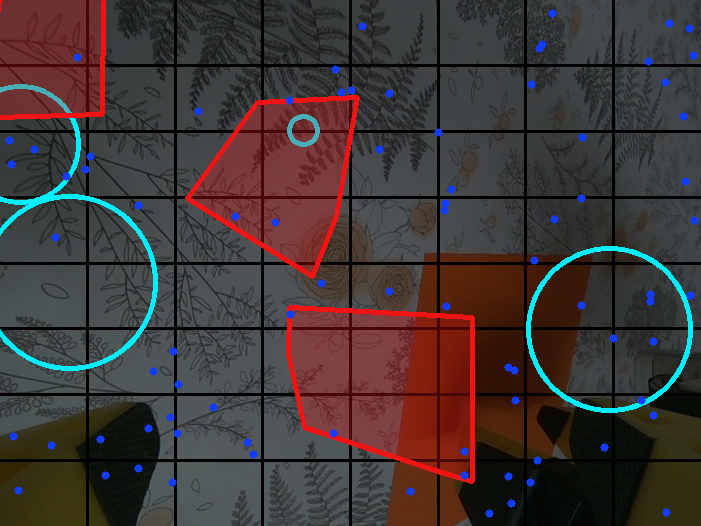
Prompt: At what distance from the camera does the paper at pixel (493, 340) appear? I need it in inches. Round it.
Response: The camera is 11 in from the paper at pixel (493, 340).

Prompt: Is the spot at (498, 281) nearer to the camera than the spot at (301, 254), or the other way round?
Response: It looks like the spot at (301, 254) is nearer.

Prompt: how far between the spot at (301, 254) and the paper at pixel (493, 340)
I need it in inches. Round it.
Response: Around 6 in.

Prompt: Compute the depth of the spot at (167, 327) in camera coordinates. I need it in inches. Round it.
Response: The spot at (167, 327) sits about 6 in away.

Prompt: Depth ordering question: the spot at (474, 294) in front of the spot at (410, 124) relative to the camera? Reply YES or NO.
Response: NO

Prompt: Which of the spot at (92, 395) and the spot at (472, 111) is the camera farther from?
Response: I think the spot at (472, 111).

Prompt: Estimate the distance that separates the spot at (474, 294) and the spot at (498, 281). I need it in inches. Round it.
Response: That's roughly 1 in.

